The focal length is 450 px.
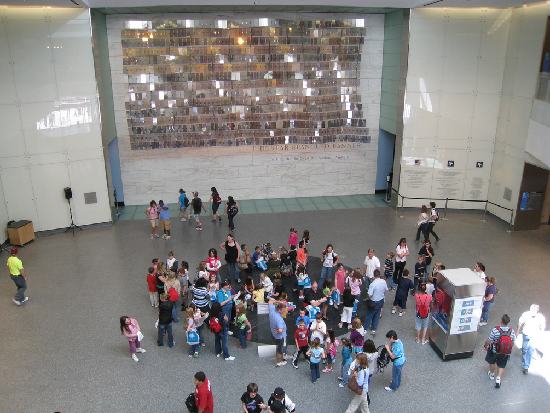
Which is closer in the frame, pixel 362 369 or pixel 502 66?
pixel 362 369

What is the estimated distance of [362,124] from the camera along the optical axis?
17.2 meters

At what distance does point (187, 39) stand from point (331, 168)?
23.3ft

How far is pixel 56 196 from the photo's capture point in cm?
1424

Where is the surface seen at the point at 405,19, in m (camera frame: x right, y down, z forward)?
(4.29, -6.13, 14.75)

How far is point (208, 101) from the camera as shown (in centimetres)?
1609

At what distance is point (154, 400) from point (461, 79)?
13.4 metres

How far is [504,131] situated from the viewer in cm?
1495

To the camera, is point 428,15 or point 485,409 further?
point 428,15

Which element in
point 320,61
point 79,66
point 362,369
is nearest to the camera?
point 362,369

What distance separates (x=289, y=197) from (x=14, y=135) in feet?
31.4

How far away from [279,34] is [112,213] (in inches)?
331

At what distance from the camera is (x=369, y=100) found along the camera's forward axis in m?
17.0

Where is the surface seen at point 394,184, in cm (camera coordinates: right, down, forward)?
(438, -79, 1645)

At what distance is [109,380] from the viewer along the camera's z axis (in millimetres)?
8064

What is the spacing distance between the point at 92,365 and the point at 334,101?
40.0 feet

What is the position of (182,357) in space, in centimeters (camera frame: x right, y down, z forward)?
(-177, 290, 863)

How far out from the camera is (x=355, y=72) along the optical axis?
1656 centimetres

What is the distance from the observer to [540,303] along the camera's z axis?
1026 cm

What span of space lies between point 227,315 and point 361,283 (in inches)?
113

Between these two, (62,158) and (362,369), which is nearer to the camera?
(362,369)

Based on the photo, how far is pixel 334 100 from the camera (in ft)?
54.9

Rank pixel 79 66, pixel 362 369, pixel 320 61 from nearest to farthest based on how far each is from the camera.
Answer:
pixel 362 369 → pixel 79 66 → pixel 320 61
